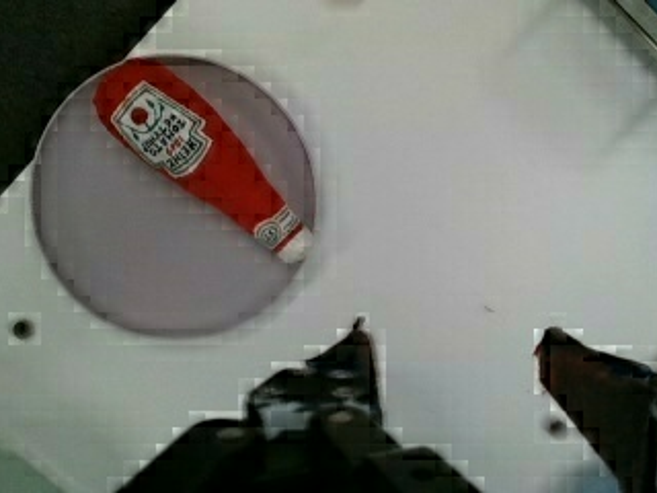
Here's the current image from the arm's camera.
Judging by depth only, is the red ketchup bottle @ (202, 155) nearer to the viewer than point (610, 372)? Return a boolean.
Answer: false
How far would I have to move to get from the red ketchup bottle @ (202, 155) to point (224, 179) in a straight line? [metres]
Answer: 0.03 m
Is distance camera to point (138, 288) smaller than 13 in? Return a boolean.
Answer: false
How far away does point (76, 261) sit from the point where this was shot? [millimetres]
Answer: 567 mm
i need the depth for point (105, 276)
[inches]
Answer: 22 in
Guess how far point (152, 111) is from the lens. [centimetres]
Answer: 53 cm
